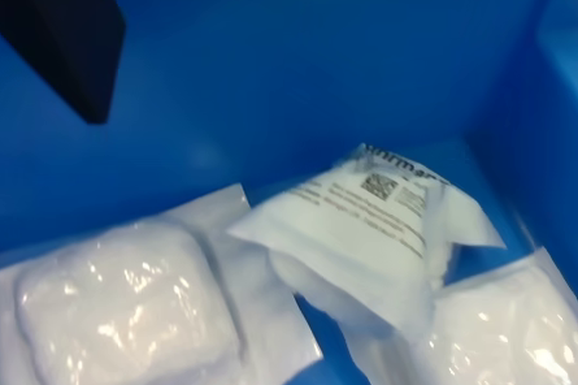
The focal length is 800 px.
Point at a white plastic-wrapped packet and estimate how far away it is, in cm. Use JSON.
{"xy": [360, 239], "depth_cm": 22.6}
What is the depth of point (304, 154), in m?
0.28
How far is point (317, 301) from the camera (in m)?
0.23
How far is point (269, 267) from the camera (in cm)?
26.0
